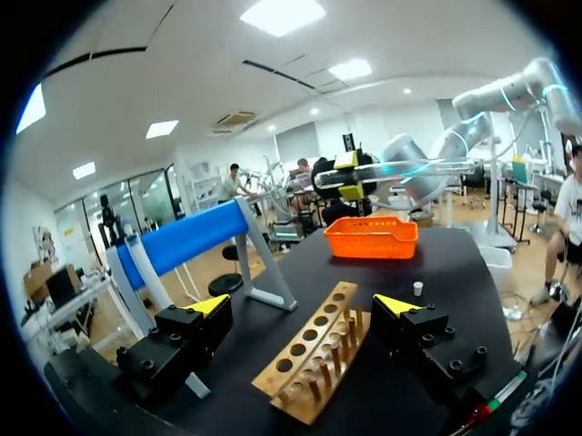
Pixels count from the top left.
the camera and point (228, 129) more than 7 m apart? No.
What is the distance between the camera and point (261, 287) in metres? 0.54
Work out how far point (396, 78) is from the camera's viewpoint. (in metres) 2.47
